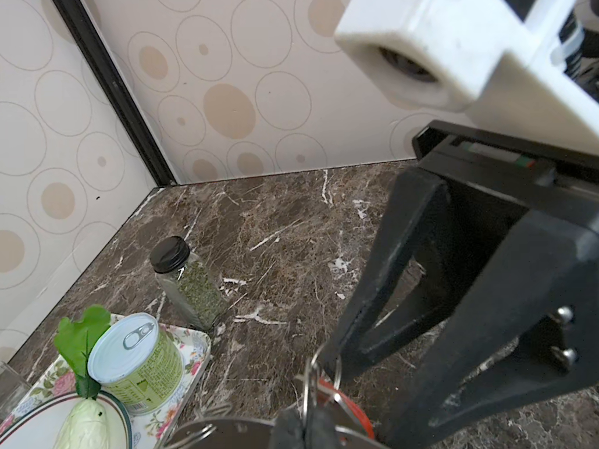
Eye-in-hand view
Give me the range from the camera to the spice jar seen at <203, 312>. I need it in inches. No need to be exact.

around 18 in

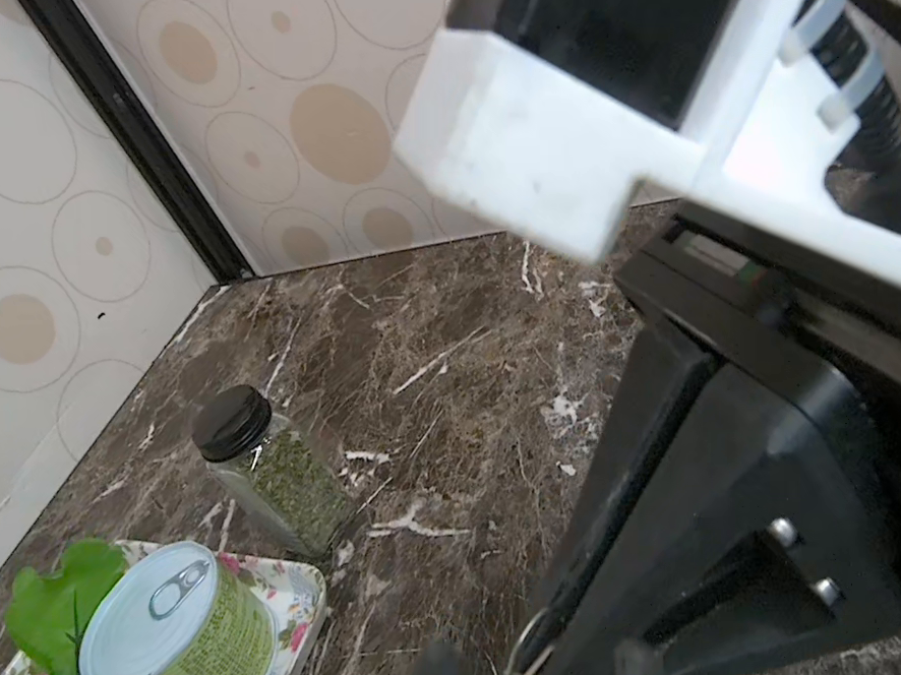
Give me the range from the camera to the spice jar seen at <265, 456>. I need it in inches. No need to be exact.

around 15 in

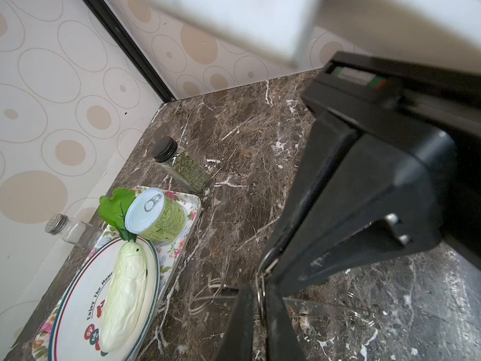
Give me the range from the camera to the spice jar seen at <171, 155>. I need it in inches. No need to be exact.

around 13 in

